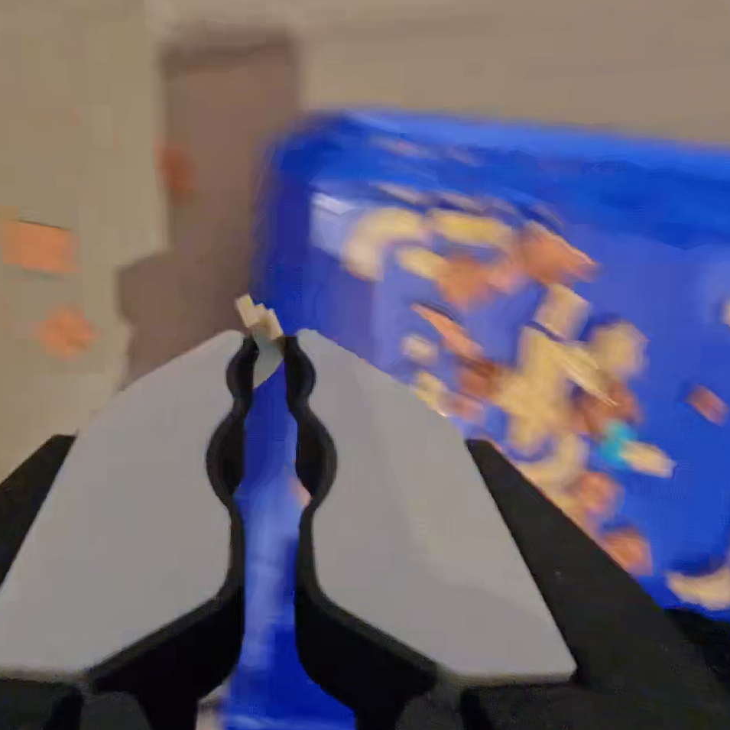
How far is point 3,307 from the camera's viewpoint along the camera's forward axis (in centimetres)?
22.0

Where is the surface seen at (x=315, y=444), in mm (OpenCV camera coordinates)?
(-9, 13, 98)

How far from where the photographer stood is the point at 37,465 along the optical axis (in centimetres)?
8.2

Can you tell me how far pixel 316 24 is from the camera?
21.6cm

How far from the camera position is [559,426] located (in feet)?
0.853

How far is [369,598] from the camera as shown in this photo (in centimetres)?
7.1

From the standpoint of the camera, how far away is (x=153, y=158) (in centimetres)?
21.8

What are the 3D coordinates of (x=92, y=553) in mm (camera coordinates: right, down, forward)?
(-34, 23, 70)

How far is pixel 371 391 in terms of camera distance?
4.23 inches

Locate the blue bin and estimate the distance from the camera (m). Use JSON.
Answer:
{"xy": [650, 364], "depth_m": 0.262}

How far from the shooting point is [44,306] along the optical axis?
22.2cm
